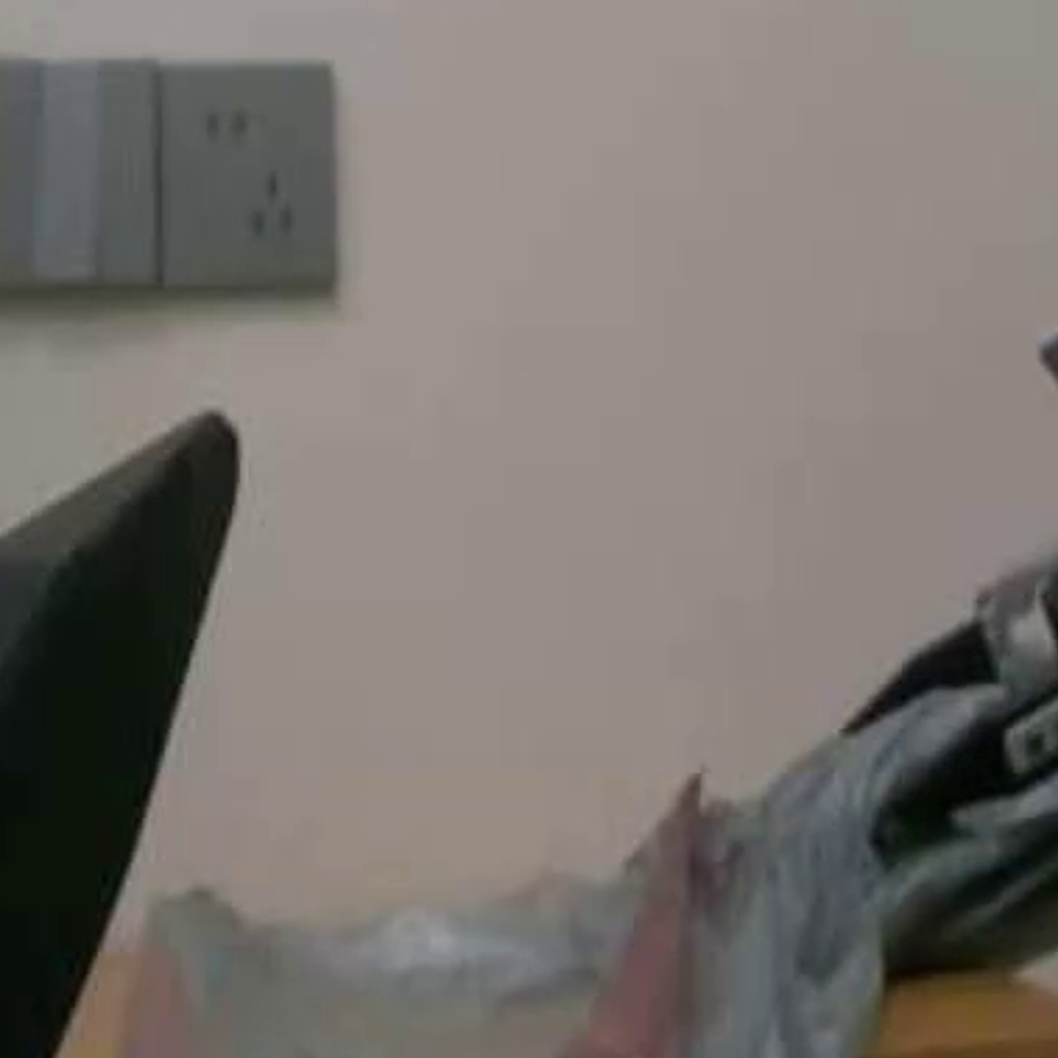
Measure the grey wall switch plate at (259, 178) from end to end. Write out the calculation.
Physical size: about 8.7 cm
Edge pixels: (160, 178), (333, 178)
Size in pixels = 333 - 160 = 173 px
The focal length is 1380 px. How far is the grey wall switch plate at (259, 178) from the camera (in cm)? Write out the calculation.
Depth = focal length * physical size / size in pixels = 1380 * 8.7 / 173 = 69.4 cm
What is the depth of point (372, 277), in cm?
71.3
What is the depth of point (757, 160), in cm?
75.3
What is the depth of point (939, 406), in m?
0.751
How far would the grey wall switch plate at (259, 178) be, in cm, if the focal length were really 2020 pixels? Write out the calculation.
Depth = focal length * physical size / size in pixels = 2020 * 8.7 / 173 = 101.6 cm
